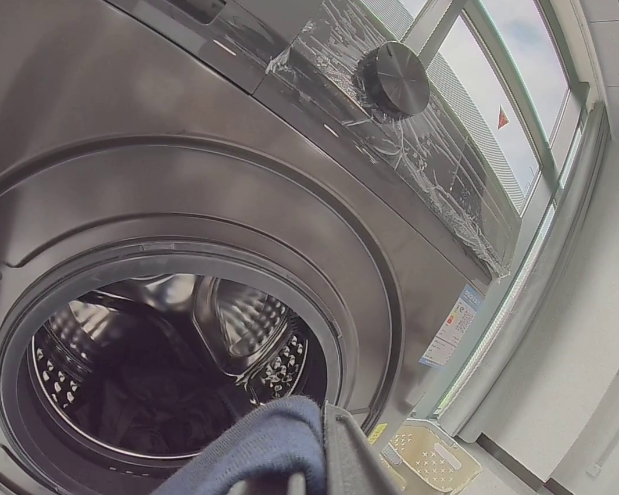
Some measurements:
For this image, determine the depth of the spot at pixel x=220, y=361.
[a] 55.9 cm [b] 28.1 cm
[a]
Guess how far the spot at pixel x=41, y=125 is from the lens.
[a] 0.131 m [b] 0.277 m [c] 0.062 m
[a]
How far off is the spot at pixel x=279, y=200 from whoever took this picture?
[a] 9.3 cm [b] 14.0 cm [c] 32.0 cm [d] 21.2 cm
[d]
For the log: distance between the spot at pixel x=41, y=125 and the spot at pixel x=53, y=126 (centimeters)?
0.8 cm
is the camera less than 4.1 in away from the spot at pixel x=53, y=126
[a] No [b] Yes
[a]
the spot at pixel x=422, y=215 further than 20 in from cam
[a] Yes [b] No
[b]
